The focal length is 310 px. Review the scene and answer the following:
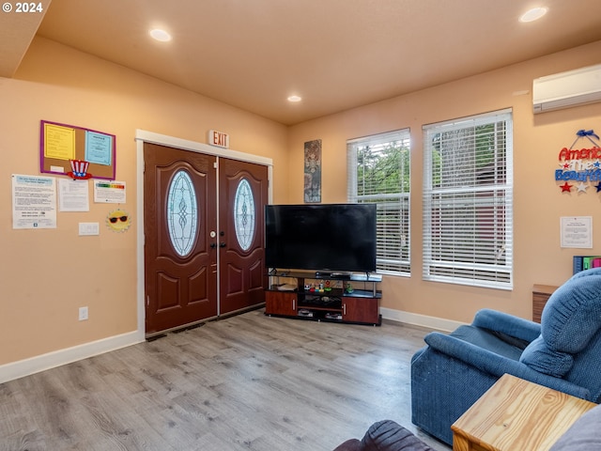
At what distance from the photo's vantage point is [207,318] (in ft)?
12.7

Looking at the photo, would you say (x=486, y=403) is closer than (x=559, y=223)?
Yes

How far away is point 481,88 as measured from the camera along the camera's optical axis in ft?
10.8

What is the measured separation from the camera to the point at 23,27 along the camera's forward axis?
1913 millimetres

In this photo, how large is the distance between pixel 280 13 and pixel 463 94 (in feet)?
7.34

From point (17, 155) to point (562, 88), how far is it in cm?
466

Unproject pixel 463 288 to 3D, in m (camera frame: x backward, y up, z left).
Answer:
(-3.44, -0.70, -1.81)

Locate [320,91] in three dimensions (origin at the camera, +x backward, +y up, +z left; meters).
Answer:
(-3.71, 1.60, -0.24)

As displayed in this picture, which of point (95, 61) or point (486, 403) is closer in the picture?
point (486, 403)

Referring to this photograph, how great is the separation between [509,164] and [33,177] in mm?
4427

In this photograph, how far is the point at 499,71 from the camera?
3.19 metres

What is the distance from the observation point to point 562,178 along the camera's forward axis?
9.33 ft

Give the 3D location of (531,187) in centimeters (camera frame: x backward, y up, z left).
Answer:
(-302, 37, -225)

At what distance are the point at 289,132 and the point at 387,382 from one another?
3.88 m

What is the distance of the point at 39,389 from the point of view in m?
2.33

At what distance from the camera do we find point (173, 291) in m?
3.52

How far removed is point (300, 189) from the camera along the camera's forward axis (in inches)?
191

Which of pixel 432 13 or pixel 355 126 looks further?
pixel 355 126

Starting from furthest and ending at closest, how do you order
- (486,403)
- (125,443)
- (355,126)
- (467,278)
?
(355,126)
(467,278)
(125,443)
(486,403)

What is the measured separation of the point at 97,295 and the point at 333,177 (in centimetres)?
318

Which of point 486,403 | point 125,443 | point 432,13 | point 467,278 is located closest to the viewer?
point 486,403

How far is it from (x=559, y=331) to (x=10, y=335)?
3.66 metres

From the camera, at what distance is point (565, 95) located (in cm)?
272
